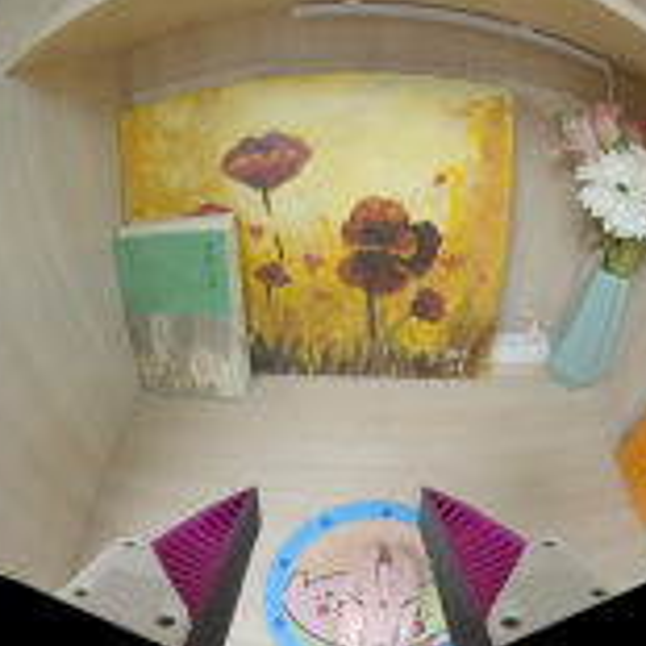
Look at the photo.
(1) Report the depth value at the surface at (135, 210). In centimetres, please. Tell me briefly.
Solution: Close to 44 centimetres.
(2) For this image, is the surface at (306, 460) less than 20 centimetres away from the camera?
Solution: No
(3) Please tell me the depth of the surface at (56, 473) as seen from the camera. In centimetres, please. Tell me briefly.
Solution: Somewhere near 30 centimetres.
